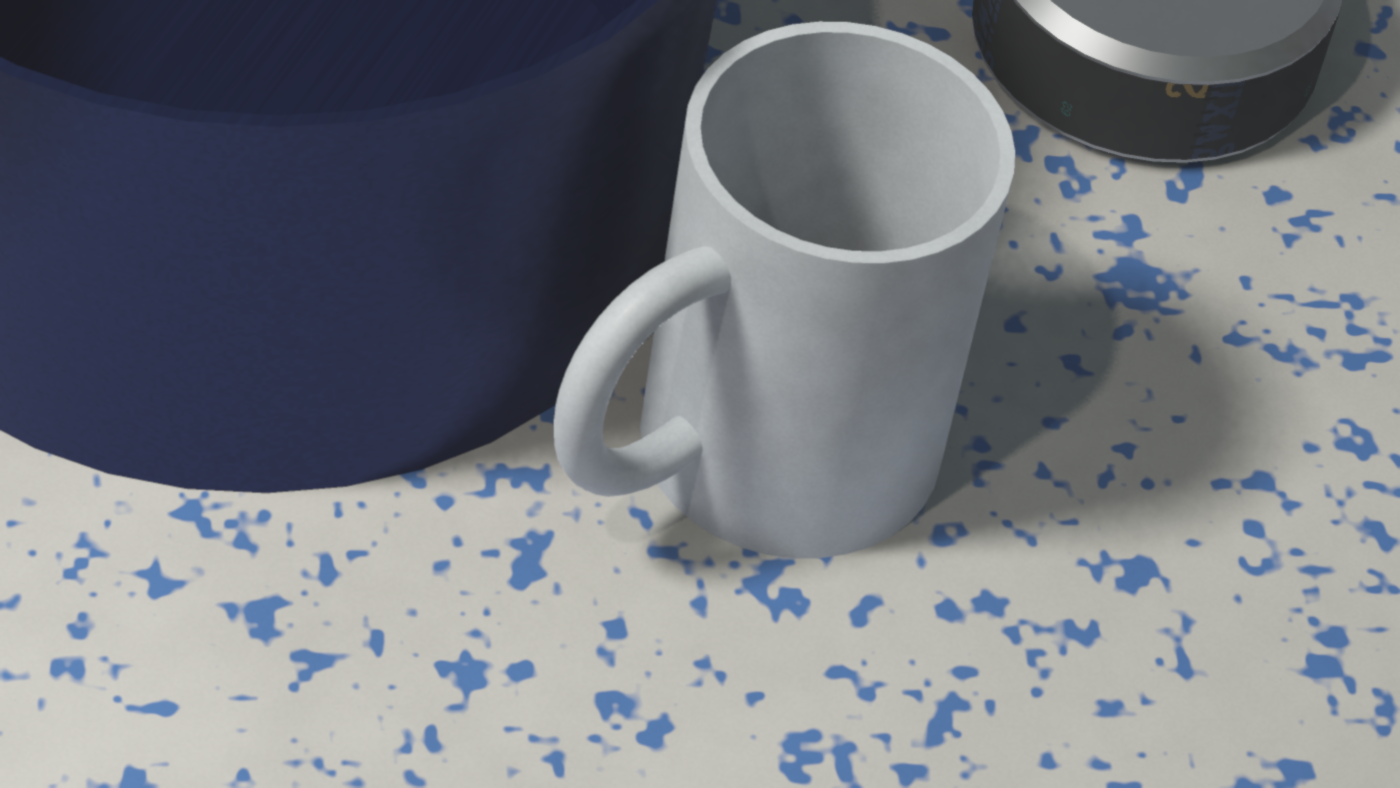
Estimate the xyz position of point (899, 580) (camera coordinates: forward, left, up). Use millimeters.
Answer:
(798, -42, -40)

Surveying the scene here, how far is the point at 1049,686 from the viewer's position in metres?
0.784

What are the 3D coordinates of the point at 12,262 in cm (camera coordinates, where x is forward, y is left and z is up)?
(75.0, 13.7, 2.6)

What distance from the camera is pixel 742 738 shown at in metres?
0.767

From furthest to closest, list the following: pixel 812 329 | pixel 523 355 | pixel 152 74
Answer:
pixel 152 74 > pixel 523 355 > pixel 812 329

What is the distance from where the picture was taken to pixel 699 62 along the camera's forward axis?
793mm

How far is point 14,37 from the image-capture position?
86.6 centimetres

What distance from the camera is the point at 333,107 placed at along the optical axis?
863mm

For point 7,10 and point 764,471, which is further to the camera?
point 7,10

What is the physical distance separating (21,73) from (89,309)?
6.3cm

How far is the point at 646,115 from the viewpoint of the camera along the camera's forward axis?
767 mm

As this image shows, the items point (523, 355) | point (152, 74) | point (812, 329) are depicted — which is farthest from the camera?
point (152, 74)

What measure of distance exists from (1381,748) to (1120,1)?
0.191 metres

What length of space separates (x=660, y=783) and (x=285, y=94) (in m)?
0.202

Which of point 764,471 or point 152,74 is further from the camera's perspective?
point 152,74

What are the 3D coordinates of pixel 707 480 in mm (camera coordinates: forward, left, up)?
(789, -2, -18)

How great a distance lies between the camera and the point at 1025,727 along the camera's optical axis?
2.548ft

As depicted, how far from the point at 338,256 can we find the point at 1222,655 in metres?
0.207

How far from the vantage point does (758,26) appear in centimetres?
90.1

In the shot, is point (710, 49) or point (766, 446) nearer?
point (766, 446)

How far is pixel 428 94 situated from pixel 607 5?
0.166 feet

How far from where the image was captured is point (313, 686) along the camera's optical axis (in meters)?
0.764

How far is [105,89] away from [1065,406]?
0.230m
